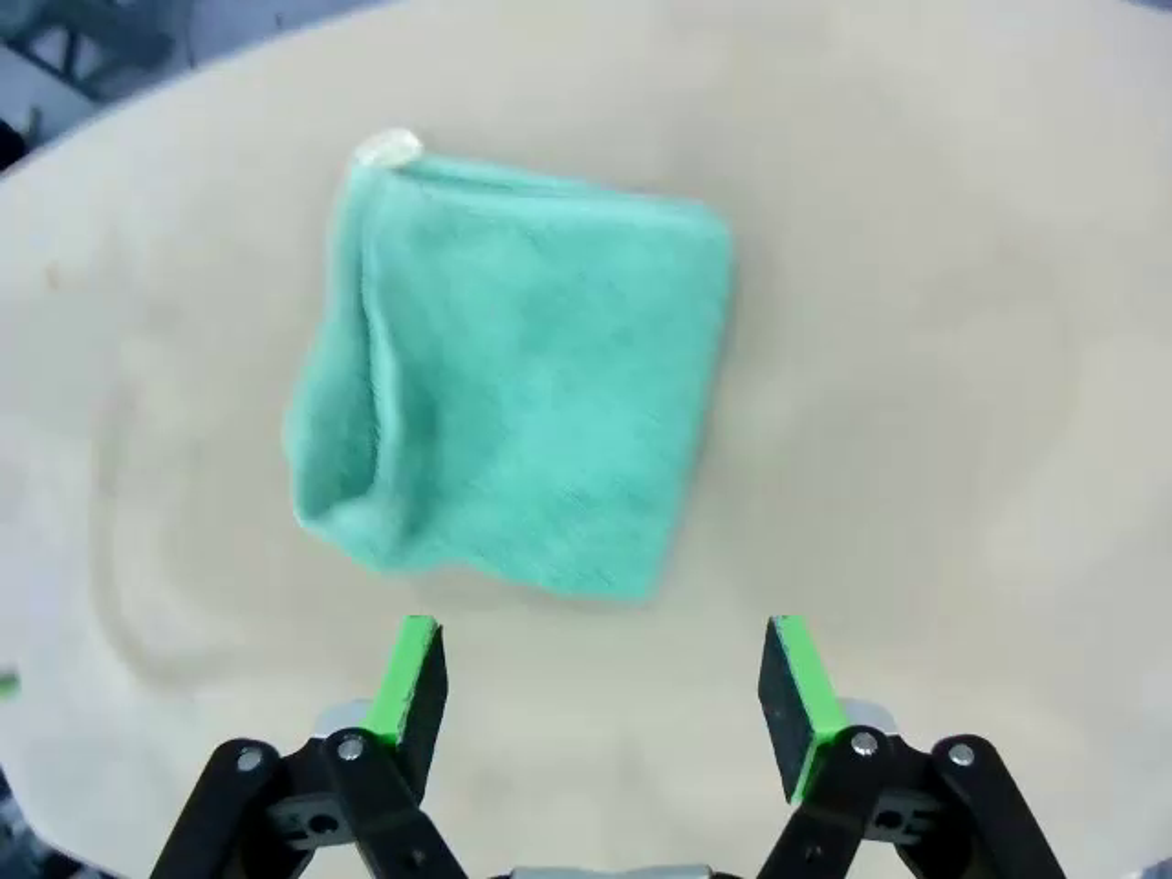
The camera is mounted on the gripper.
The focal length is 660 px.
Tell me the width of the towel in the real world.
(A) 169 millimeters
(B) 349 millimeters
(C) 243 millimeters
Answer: (A)
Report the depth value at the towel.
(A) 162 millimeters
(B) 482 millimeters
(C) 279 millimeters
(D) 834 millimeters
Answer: (C)
